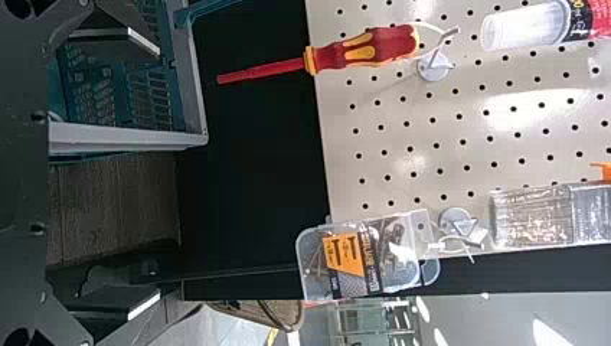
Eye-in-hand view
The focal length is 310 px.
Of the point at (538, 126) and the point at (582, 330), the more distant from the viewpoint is the point at (582, 330).
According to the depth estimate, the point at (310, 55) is 28.3 cm from the camera.
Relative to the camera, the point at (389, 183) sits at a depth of 35.5 cm.
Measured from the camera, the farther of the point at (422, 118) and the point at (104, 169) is the point at (104, 169).
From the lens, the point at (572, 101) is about 33.5 cm away.
